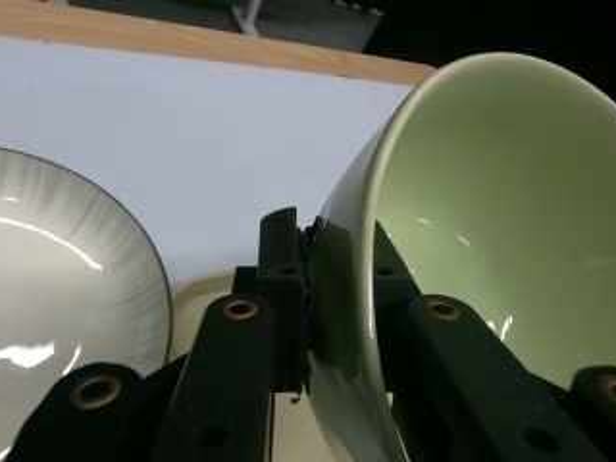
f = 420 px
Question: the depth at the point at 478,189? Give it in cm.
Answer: 17.8 cm

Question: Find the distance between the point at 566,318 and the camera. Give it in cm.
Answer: 17.4 cm

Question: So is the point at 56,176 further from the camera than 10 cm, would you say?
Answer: yes

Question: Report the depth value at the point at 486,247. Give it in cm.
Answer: 18.5 cm

